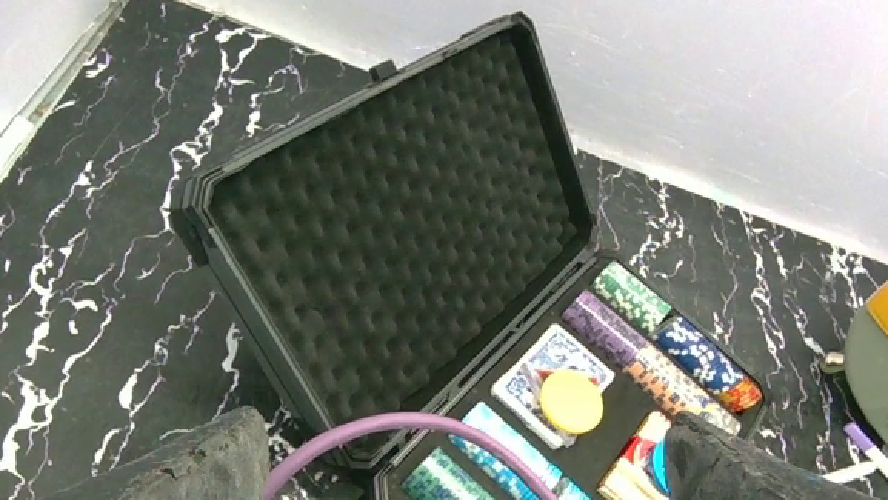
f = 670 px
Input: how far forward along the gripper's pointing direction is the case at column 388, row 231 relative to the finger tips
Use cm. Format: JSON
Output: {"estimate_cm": 28.3}
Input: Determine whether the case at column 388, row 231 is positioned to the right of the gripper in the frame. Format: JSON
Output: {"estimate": false}
